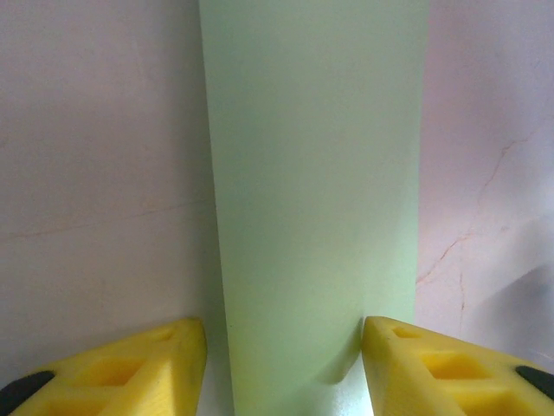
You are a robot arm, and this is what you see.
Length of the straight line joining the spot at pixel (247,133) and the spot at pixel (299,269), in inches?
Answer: 1.6 inches
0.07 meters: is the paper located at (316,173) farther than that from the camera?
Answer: Yes
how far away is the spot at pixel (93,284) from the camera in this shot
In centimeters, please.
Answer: 7.8 centimeters
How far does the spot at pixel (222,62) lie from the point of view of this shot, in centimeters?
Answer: 8.3 centimeters
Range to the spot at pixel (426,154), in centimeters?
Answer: 13.1 centimeters
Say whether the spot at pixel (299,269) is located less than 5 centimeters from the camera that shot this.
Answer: No
